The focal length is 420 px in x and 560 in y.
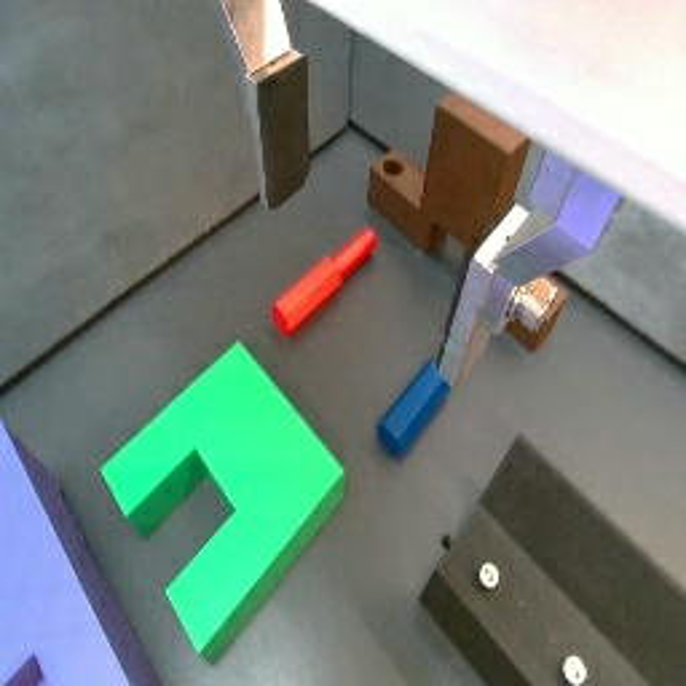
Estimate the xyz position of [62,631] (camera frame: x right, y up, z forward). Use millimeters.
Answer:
(-117, -92, 179)

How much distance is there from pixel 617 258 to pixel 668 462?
0.122 metres

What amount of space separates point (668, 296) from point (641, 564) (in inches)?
6.97

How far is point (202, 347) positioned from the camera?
0.317 meters

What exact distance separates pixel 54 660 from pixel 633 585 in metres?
0.274

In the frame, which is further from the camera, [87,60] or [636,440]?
[87,60]

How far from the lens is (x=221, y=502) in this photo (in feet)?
0.859

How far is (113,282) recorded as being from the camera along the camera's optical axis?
12.88 inches

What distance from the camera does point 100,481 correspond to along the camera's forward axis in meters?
0.267

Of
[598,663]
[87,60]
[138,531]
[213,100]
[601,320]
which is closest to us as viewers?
[598,663]

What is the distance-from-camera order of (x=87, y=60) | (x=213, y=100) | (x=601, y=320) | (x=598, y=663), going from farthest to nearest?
(x=213, y=100), (x=601, y=320), (x=87, y=60), (x=598, y=663)

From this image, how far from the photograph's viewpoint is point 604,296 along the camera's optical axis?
13.14 inches

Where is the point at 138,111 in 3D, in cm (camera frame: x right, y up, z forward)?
(-15.6, 14.0, 33.1)

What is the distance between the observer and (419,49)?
77mm

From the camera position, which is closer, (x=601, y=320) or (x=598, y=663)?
(x=598, y=663)

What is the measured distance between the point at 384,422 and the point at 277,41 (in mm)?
174

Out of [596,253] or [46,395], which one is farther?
[596,253]

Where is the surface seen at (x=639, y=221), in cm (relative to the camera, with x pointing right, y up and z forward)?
(23.6, 7.3, 32.2)

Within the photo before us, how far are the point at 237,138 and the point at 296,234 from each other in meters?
0.085

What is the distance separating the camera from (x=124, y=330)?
12.74 inches

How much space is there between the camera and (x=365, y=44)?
0.440 meters

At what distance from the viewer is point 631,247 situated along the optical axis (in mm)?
324

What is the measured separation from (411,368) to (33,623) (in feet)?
0.788
